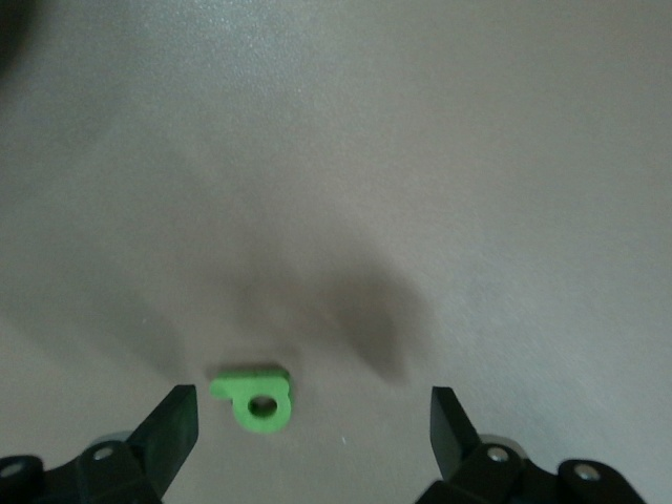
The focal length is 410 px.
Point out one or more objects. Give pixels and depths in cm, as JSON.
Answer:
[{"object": "small green lower-case letter", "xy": [253, 397], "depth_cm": 16.3}]

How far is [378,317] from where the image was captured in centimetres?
16.4

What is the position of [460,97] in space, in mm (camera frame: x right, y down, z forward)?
(45, -60, 152)

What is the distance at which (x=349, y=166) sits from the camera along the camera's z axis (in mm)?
155

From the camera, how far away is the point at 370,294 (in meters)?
0.162

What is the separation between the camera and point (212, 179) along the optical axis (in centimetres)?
15.4

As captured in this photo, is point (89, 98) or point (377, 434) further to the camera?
point (377, 434)

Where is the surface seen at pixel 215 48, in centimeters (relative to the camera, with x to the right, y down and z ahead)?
(-4.5, -7.6, 14.7)

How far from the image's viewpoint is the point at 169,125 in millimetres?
151

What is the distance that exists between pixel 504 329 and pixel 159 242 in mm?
142

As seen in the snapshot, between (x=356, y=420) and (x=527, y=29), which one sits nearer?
(x=527, y=29)

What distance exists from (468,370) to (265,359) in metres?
0.084

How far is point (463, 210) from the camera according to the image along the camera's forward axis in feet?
0.519

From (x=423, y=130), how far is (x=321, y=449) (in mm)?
137

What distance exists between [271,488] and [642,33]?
0.764ft

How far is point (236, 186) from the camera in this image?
15.5 centimetres

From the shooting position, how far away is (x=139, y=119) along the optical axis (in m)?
0.150
